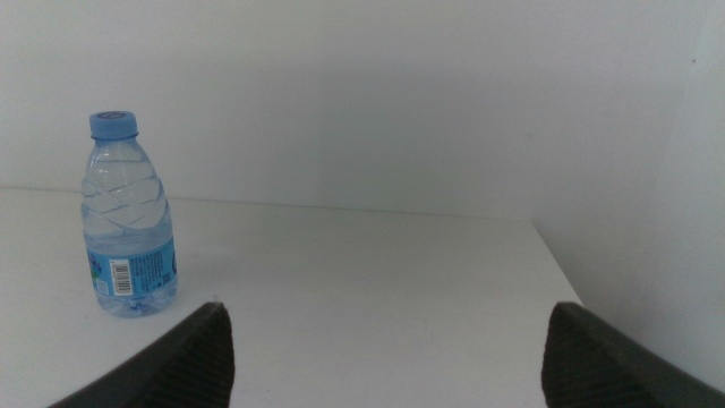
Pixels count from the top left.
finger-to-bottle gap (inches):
13.0
